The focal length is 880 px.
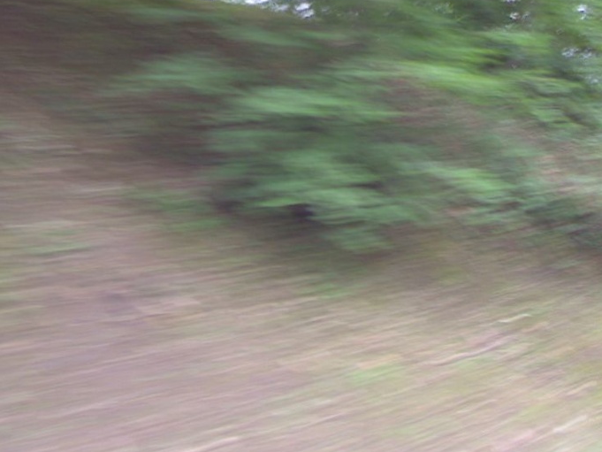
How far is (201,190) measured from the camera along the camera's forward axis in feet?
21.3

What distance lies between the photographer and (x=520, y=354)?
693 centimetres

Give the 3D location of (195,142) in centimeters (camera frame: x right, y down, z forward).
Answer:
(-90, -68, 737)

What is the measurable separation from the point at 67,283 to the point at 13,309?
0.44m

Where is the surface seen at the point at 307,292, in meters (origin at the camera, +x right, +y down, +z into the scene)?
(0.03, 0.44, 6.13)

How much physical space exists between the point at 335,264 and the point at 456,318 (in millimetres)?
1141

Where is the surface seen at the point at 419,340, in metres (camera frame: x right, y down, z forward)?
(0.82, 0.78, 6.30)

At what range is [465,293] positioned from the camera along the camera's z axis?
25.0 feet

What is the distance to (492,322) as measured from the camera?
24.3 ft

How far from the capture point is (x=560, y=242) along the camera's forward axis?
376 inches

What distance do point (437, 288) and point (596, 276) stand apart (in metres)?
2.60

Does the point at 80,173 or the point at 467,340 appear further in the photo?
the point at 467,340

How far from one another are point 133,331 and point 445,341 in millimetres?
2592

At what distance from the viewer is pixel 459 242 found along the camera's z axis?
323 inches

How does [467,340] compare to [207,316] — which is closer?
[207,316]

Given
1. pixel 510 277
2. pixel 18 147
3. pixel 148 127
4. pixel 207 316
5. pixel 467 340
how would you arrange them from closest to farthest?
1. pixel 207 316
2. pixel 18 147
3. pixel 467 340
4. pixel 148 127
5. pixel 510 277

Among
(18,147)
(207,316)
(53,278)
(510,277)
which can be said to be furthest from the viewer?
(510,277)

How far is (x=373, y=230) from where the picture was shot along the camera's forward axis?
24.2ft

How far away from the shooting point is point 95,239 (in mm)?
5327

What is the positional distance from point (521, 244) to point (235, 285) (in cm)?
399

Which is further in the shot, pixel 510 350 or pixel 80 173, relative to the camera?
pixel 510 350

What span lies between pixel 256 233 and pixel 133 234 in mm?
1060

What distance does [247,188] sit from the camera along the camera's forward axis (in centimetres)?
625
